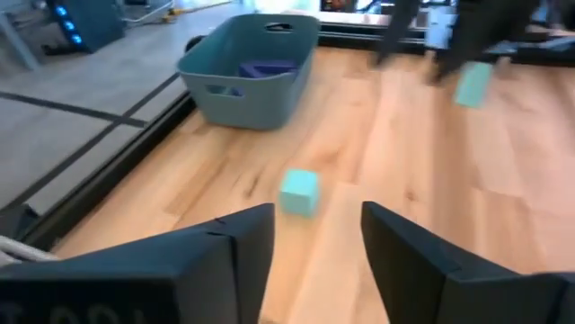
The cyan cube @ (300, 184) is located 15.4cm from the end effector's fingertips.
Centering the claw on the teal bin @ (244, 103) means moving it 6.4cm to the left and 0.8cm up.
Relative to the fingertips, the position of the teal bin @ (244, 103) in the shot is higher.
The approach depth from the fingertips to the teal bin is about 24.4cm.
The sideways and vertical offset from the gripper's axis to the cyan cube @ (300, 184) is 0.2cm to the left and 5.0cm down.
